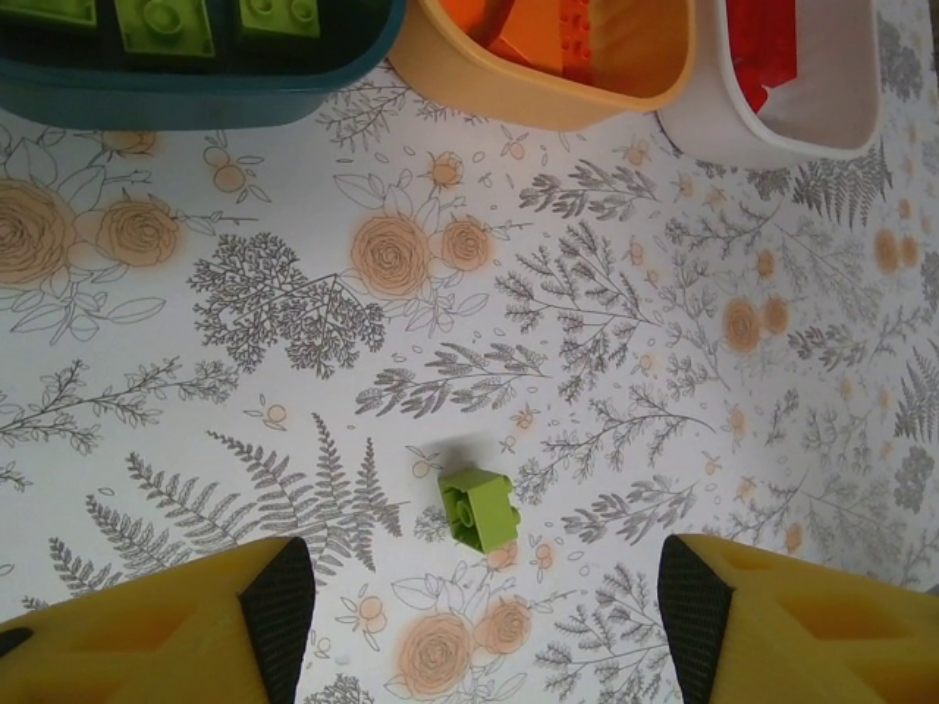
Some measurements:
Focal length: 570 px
> Report the depth value at the green brick.
[A] 0.256 m [B] 0.392 m [C] 0.167 m
A
> Find the left/right offset of the green brick relative to the tips of the gripper.
0.001 m left
